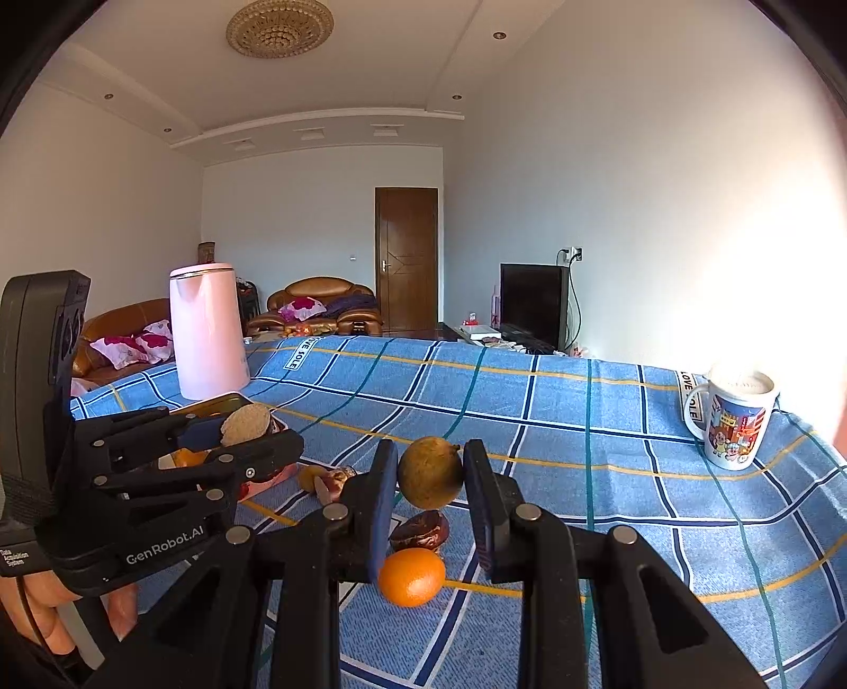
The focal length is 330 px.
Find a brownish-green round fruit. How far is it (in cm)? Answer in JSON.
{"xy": [430, 475], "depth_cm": 11.2}
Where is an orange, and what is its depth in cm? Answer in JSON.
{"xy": [413, 573], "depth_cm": 15.2}
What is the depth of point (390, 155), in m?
3.854
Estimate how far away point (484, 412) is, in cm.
39.4
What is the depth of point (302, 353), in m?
0.547
